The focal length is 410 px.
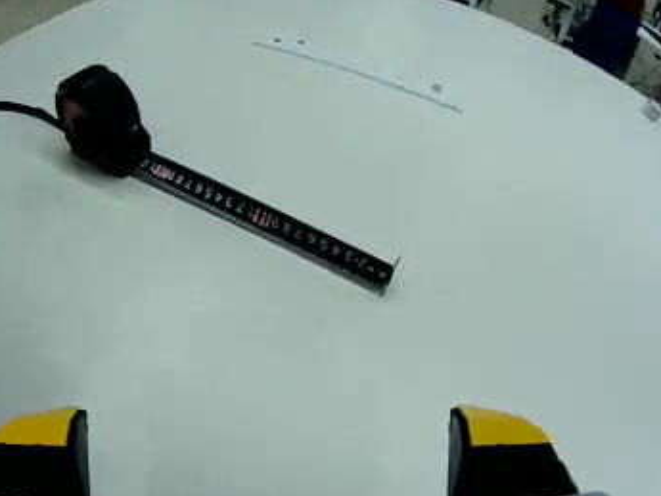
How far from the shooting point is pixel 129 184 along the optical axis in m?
0.325

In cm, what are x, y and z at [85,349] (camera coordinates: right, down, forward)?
(-15.8, 7.0, 22.5)

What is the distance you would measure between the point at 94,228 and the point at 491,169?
0.397 m

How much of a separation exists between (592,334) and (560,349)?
0.153ft

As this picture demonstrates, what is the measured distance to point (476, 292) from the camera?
307 millimetres

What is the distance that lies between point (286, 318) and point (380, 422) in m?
0.093

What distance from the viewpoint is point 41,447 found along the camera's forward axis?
74mm

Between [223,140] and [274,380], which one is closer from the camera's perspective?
[274,380]

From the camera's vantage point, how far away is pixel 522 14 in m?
2.439

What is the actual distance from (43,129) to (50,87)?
11.7 centimetres

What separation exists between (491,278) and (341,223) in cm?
13.4

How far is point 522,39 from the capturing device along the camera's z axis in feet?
2.710

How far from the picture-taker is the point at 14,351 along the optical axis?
0.209m

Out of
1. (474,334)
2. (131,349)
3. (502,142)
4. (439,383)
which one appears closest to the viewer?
(131,349)

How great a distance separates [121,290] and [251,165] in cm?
16.8

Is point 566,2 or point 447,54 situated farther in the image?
point 566,2

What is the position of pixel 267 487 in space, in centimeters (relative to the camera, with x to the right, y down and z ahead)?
(-3.0, 13.4, 19.6)

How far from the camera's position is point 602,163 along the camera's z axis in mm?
485

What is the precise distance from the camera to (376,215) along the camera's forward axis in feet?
1.131

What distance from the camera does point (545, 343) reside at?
0.284 m

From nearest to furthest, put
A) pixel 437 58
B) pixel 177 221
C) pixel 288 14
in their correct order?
pixel 177 221 < pixel 437 58 < pixel 288 14

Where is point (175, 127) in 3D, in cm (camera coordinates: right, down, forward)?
(-16.0, -12.6, 38.8)

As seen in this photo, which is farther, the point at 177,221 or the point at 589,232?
the point at 589,232
